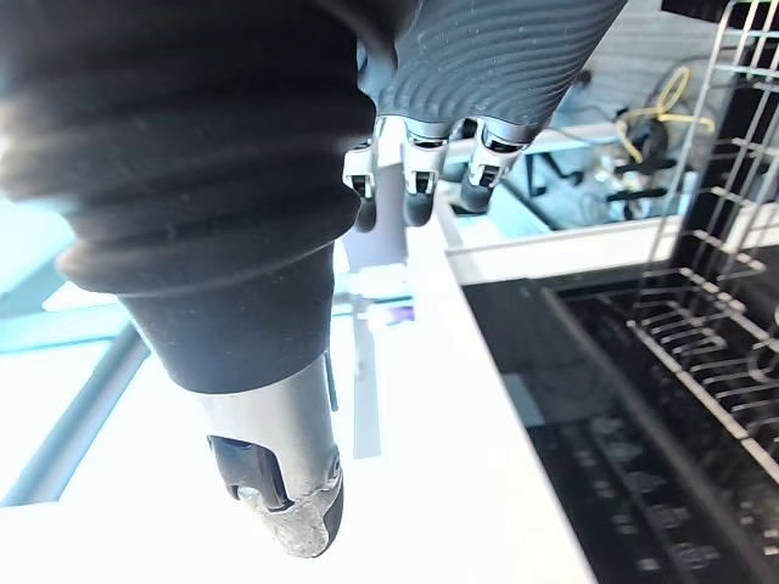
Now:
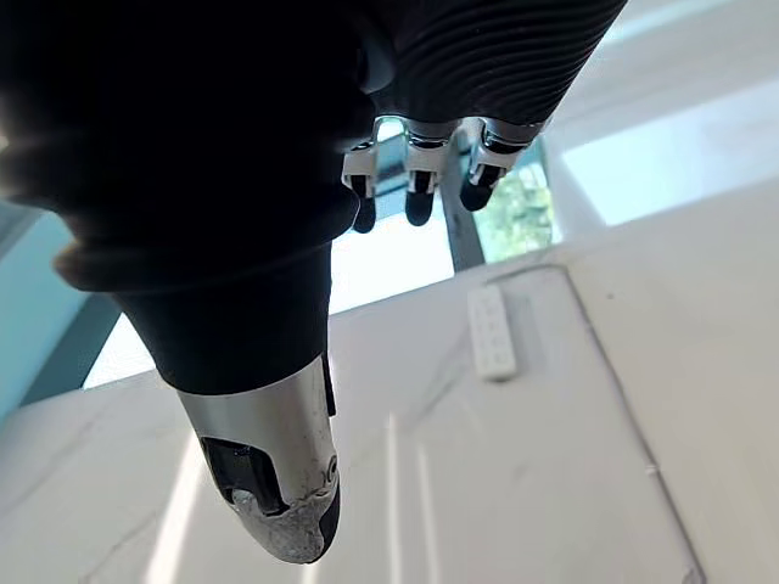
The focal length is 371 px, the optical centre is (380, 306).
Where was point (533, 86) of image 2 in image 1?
on the gripper
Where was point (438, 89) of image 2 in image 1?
on the gripper
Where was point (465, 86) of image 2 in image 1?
on the gripper
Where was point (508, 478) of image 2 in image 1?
out of view
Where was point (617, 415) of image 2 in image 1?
out of view
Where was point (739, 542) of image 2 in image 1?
out of view
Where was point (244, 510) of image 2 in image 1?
on the gripper
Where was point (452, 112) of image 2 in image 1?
on the gripper
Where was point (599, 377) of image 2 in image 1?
out of view
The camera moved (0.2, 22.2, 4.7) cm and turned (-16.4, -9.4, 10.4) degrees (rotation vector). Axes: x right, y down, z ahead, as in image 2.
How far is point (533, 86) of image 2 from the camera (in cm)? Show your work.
Match in image 1: it moves with the camera, so can't triangulate
Depth by eye ≈ 7.5 cm
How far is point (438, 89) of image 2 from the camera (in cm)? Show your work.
Match in image 1: it moves with the camera, so can't triangulate
Depth by eye ≈ 7.5 cm
